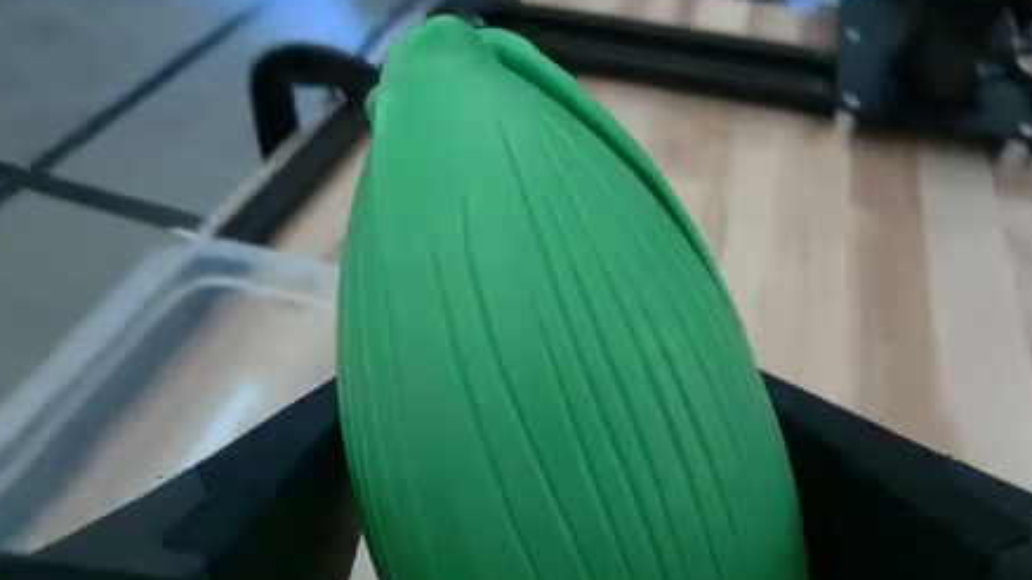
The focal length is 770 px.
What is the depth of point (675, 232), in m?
0.083
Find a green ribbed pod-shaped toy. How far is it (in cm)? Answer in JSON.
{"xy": [566, 442], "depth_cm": 7.0}
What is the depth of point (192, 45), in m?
2.518
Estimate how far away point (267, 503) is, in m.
0.068
